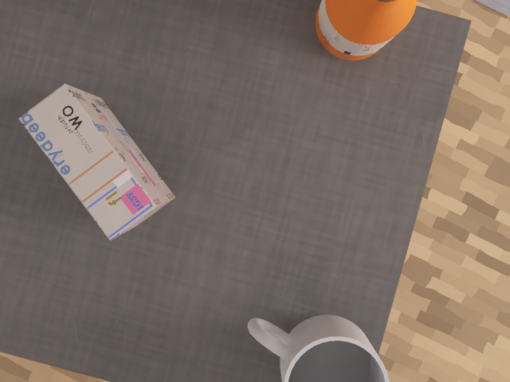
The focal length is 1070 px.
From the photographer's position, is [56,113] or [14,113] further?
[14,113]

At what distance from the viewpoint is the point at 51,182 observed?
85.5 centimetres

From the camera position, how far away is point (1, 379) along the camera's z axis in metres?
0.860

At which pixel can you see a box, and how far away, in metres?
(96, 159), 0.688 metres

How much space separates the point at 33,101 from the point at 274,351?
11.04 inches

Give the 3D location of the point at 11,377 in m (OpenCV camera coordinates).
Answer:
(-0.196, 0.150, 0.860)

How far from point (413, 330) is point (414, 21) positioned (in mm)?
248

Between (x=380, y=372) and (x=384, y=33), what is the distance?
0.816 feet

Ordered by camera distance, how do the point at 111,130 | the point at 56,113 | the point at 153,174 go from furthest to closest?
the point at 153,174 > the point at 111,130 > the point at 56,113

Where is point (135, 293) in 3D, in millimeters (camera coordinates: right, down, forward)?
(-96, 82, 858)

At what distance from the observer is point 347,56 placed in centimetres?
83.1

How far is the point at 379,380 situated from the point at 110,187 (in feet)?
0.838

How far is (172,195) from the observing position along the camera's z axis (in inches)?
33.17

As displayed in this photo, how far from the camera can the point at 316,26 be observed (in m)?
0.842

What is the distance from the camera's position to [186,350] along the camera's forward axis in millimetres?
860

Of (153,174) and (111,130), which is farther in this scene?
(153,174)

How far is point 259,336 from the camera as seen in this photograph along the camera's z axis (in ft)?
2.540

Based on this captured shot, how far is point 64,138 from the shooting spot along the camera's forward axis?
27.09 inches
